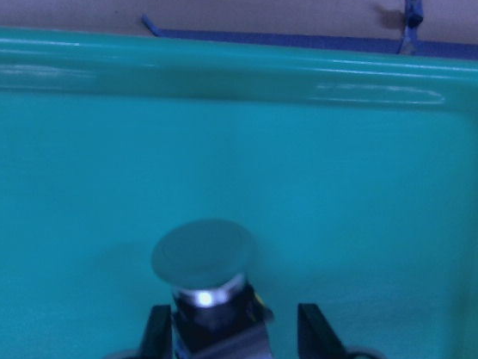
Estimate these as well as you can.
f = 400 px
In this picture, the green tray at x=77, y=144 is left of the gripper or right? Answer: left
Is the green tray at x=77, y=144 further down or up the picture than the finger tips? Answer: up
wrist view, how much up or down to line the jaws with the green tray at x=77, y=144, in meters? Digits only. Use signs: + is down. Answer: -0.074
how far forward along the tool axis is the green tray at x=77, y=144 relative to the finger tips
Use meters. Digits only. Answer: 0.027
